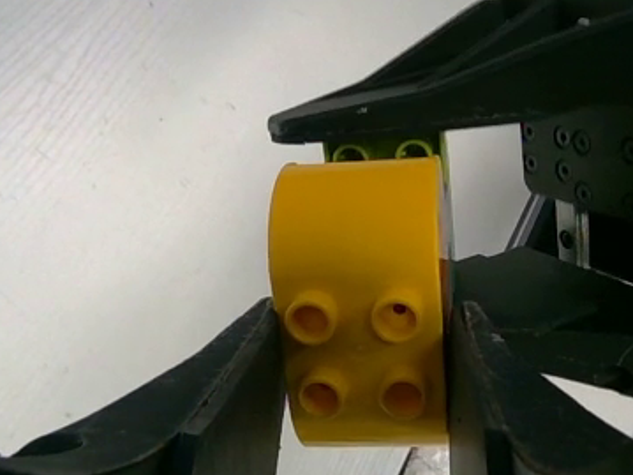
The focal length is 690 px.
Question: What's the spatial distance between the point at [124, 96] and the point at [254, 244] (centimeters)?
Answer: Around 10.5cm, point to point.

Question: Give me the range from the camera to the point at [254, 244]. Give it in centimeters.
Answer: I'd say 39.7cm.

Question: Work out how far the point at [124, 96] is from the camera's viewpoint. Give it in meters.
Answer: Somewhere near 0.367m.

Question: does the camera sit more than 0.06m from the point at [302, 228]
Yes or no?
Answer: yes

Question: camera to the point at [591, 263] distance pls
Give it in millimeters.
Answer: 206mm from the camera.

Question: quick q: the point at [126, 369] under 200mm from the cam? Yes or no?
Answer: no

